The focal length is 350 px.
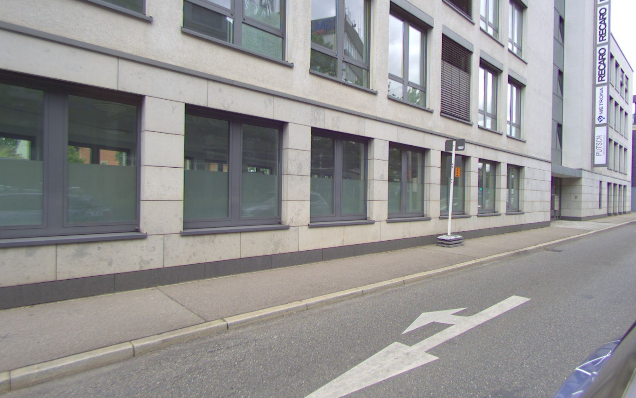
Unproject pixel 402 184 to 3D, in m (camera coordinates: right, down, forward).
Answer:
(2.32, -0.39, 9.84)

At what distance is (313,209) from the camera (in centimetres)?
767

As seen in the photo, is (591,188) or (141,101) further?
(591,188)

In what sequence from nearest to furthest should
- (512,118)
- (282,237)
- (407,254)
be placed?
(282,237), (407,254), (512,118)

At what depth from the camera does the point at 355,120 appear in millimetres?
8220

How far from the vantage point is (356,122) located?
8.28 metres

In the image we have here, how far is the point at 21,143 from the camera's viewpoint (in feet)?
14.1

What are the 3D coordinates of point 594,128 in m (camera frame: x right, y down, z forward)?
(19.06, -4.72, 24.97)

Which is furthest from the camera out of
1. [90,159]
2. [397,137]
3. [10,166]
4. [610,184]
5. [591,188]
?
[610,184]

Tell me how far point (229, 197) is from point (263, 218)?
85 cm

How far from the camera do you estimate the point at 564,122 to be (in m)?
24.1

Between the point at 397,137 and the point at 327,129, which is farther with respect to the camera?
the point at 397,137

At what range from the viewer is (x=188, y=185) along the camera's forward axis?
19.1ft

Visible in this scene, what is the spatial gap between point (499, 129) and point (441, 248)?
7.28 metres

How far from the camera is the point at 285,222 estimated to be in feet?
22.9

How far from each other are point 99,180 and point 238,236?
91.4 inches

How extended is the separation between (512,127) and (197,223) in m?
14.5

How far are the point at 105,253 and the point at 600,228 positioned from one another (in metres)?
20.6

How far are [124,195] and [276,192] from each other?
2.85 metres

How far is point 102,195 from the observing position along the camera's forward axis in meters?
4.95

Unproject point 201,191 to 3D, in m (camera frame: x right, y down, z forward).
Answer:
(-2.00, -0.13, 5.97)

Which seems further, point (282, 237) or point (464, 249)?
point (464, 249)

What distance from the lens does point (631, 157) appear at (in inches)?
1422
